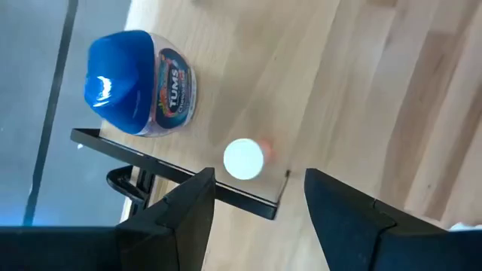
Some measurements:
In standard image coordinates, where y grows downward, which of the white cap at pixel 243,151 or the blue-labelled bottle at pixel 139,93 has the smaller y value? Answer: The blue-labelled bottle
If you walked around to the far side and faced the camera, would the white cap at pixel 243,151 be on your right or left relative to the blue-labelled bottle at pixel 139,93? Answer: Left
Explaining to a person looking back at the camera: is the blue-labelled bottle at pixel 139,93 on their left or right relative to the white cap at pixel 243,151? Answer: Right
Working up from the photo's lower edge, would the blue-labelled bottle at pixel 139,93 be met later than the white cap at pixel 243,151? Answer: Yes
